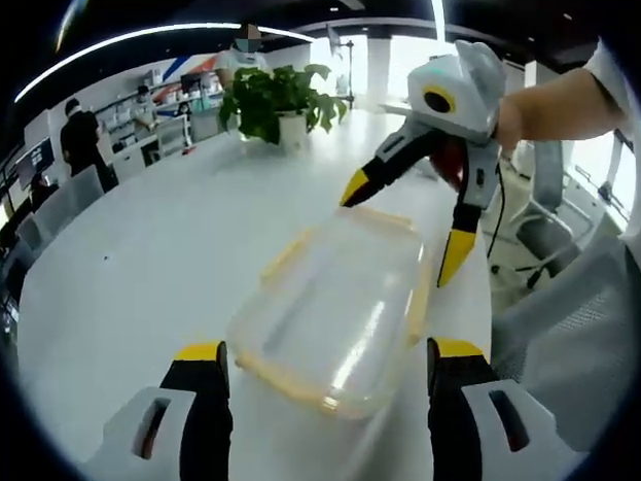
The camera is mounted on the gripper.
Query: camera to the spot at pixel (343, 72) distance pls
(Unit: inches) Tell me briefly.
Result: It's roughly 64.4 in from the lens.
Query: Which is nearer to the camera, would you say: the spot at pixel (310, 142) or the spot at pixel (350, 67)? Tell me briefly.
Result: The nearer one is the spot at pixel (310, 142).
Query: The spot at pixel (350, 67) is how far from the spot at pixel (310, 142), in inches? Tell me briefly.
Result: It comes to 63.3 in.
